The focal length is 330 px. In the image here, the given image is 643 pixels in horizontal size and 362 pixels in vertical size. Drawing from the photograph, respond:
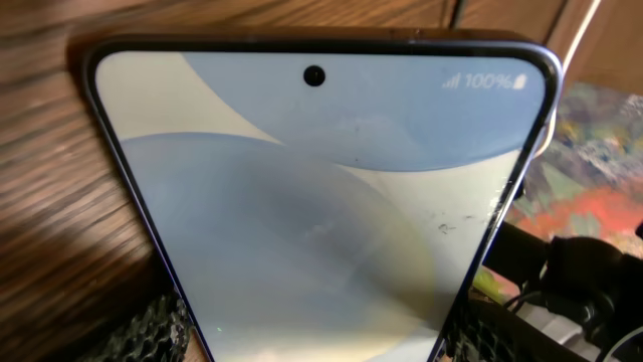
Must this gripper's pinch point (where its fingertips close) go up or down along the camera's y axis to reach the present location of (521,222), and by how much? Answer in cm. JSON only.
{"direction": "down", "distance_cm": 9.6}

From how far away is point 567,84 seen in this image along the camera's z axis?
2.175ft

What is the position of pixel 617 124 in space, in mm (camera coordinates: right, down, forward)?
(661, -129, 724)

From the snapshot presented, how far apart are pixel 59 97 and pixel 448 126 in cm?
6.8

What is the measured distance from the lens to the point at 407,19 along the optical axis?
12.4 cm

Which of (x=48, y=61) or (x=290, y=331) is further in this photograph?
(x=290, y=331)

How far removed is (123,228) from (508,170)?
0.277 ft

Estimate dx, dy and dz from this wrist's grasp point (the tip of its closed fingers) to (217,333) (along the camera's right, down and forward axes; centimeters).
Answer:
(-3.0, 1.1, 0.0)

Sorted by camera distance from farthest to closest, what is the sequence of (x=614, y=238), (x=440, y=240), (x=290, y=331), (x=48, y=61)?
1. (x=614, y=238)
2. (x=290, y=331)
3. (x=440, y=240)
4. (x=48, y=61)

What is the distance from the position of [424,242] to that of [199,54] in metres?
0.06

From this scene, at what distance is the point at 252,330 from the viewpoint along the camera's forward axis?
9.5 centimetres

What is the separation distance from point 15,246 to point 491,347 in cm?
10.0

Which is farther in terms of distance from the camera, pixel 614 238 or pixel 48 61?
pixel 614 238

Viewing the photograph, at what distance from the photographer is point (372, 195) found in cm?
6.7

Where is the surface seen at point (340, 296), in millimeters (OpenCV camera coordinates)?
(5, 30, 86)

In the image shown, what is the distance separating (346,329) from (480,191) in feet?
0.18

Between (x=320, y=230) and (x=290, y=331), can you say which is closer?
(x=320, y=230)

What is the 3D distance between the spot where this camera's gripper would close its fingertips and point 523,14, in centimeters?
24.7

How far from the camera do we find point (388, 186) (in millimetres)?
66

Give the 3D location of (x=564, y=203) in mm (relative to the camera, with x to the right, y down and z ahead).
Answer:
(682, 62, 913)

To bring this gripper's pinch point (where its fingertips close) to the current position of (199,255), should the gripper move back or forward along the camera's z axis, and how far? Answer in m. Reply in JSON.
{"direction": "back", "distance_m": 0.017}

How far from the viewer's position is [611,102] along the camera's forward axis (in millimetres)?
707

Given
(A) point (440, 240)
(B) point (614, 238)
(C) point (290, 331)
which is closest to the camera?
(A) point (440, 240)

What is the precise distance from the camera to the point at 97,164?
0.07 metres

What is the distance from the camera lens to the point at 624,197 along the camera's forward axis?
807 mm

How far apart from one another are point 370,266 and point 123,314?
2.65 inches

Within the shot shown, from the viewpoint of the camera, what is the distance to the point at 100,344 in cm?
5.9
